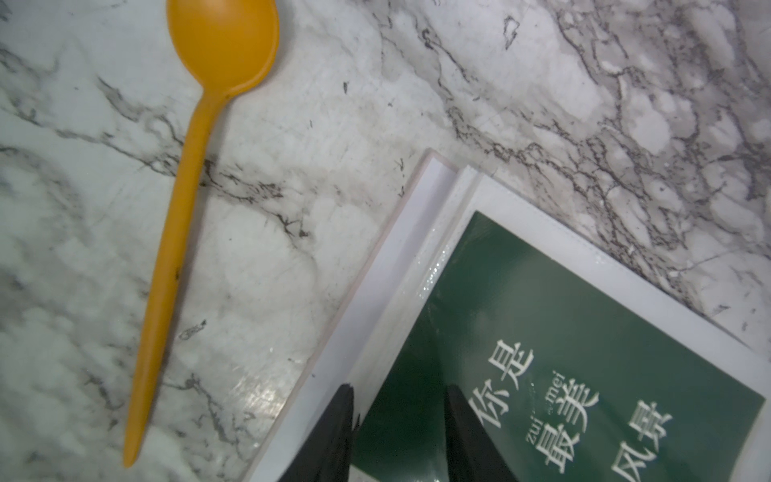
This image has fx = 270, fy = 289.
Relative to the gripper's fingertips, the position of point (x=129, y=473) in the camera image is lower.
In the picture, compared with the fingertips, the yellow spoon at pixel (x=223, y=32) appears higher.
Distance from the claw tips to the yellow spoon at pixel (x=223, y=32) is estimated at 0.14 meters.
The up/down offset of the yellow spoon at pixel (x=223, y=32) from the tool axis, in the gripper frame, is 0.11 meters up.
